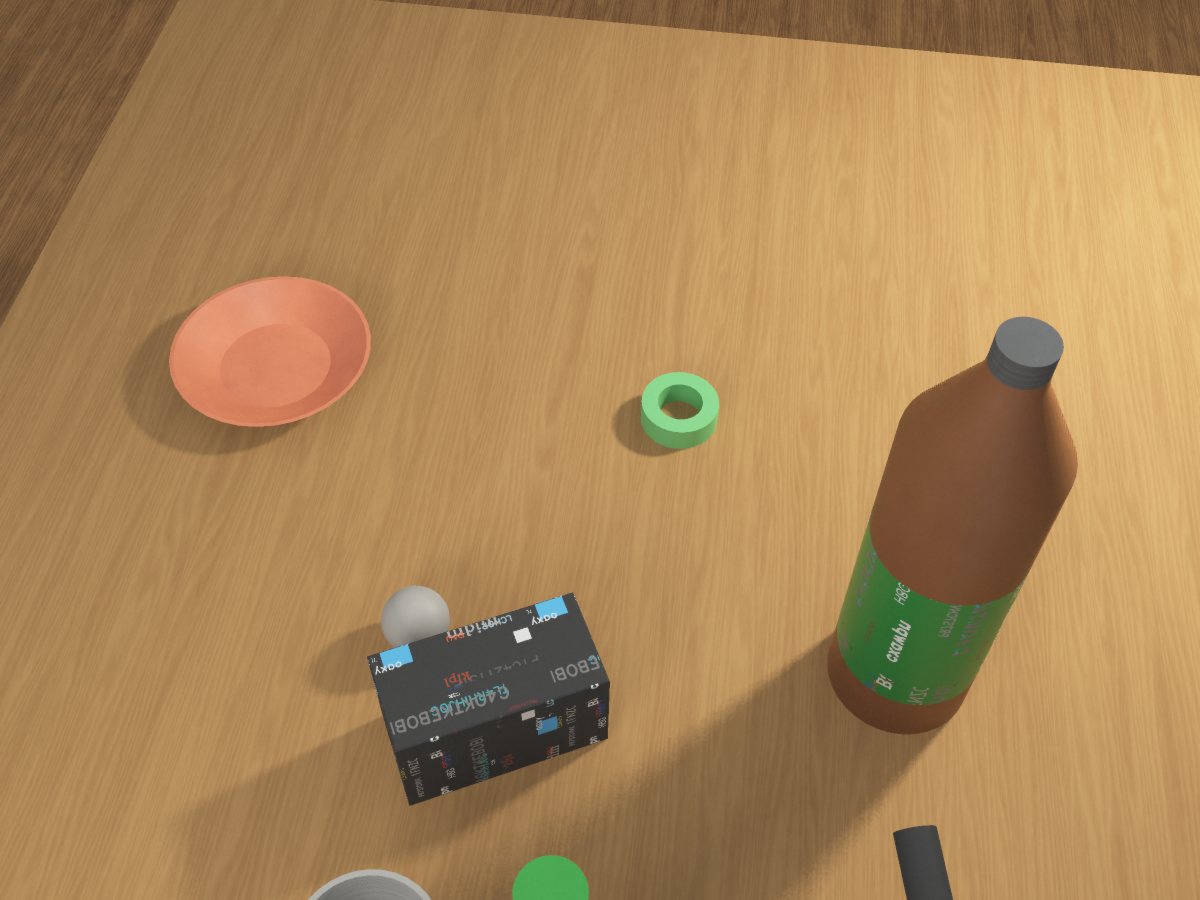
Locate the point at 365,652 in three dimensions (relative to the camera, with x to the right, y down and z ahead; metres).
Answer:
(-0.148, 0.128, 0.847)

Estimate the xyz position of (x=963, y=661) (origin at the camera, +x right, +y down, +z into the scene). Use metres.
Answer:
(0.203, 0.118, 0.747)

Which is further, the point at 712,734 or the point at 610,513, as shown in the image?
the point at 610,513

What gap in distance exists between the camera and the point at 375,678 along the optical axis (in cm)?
75.1

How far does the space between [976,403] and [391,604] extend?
1.262ft

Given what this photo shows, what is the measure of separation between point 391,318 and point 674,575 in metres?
0.308

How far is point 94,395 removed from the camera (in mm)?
970

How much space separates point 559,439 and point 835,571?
0.703 ft

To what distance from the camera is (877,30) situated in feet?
7.988

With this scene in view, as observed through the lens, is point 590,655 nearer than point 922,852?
No

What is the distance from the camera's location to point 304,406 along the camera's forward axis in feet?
3.117

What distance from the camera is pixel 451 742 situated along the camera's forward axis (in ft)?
2.429

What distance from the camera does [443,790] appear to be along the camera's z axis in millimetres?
785

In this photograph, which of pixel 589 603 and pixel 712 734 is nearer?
pixel 712 734

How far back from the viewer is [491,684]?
74.9 centimetres

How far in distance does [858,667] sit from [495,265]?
0.448 m

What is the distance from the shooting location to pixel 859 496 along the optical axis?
36.37 inches
